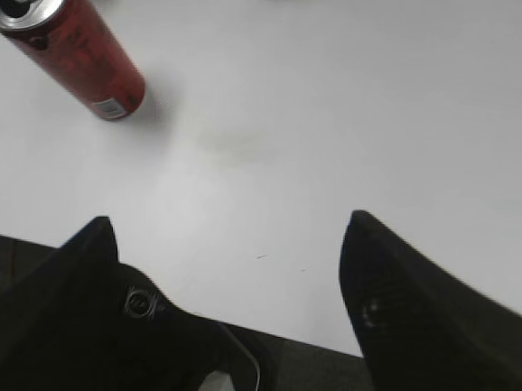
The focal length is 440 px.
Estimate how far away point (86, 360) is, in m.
0.10
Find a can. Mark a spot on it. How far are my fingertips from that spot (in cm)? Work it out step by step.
Where the fingertips would meet: at (230, 250), depth ≈ 12.1 cm
Can: at (35, 3), depth ≈ 25.3 cm
Ahead = object depth - fingertip depth = 25.3 - 12.1 = 13.2 cm
Right of the fingertips ≈ -11.2 cm
Down from the fingertips ≈ -11.3 cm
Distance = sqrt(ahead^2 + right^2 + down^2) = sqrt(13.2^2 + (-11.2)^2 + (-11.3)^2) = 20.7 cm
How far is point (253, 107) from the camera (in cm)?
36.4
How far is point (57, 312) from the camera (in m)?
0.08
